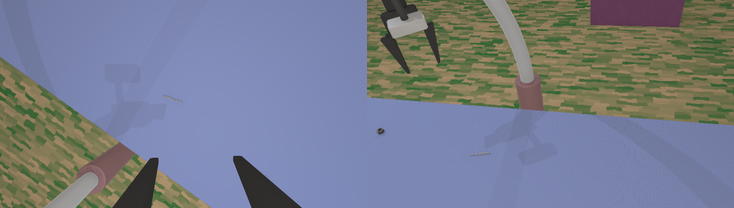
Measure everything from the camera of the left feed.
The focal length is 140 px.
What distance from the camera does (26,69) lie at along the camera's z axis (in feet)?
1.41

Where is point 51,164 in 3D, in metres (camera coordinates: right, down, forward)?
(-1.166, 0.529, 1.257)

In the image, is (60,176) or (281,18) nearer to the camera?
(281,18)

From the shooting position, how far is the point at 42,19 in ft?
1.37

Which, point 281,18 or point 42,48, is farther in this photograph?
point 42,48

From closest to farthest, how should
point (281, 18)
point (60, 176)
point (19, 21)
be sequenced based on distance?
point (281, 18) < point (19, 21) < point (60, 176)

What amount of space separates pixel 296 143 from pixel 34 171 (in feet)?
6.31

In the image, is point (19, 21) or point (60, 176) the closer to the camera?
point (19, 21)

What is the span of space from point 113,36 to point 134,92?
0.17 metres

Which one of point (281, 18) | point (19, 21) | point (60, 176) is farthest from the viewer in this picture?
point (60, 176)

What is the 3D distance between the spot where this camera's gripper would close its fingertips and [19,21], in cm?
64.7

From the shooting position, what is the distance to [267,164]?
41.3 cm

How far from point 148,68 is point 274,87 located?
0.36m

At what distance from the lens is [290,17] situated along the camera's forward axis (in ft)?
1.27

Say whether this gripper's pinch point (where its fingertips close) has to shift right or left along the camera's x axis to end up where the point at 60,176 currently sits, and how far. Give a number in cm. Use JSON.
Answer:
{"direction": "left", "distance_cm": 109.5}

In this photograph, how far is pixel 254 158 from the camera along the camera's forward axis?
1.355ft

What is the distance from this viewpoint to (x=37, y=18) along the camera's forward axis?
1.372 ft

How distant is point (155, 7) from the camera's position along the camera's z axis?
1.317 feet

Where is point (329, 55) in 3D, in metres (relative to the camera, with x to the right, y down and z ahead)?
(0.398, -0.131, 0.388)

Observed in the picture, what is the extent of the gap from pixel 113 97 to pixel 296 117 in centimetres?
52.6

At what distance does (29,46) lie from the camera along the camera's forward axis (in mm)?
424

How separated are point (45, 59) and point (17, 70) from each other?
50.97 inches

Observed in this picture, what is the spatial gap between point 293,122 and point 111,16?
1.960 feet

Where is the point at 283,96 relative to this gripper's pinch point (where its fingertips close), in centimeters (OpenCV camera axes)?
(26.9, -6.8, 27.9)

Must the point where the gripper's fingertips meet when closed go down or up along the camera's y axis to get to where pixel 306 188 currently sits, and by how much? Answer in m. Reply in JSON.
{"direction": "down", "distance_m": 0.198}

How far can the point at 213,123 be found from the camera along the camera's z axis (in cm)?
41.3

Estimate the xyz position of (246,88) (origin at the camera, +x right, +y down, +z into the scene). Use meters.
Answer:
(0.177, -0.045, 0.403)
